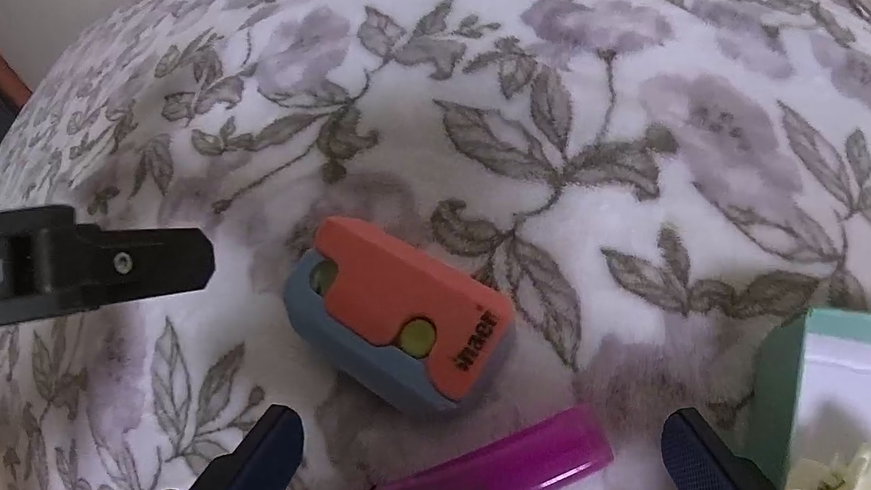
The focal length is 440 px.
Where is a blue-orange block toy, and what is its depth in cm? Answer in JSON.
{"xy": [405, 324], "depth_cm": 12.0}
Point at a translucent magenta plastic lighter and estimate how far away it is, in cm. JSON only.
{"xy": [563, 449], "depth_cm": 10.7}
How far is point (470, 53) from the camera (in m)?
0.183
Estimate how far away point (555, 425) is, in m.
0.112
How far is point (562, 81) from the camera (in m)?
0.168
